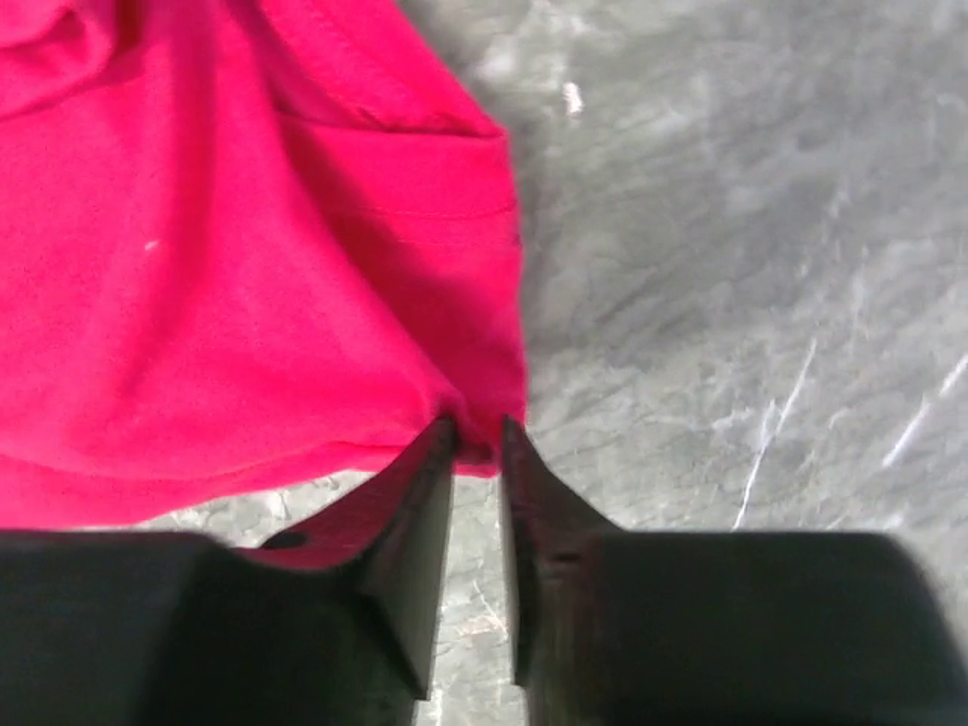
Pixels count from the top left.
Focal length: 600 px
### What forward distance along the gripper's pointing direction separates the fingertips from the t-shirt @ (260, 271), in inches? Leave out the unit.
1.1

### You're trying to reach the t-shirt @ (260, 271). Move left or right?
left

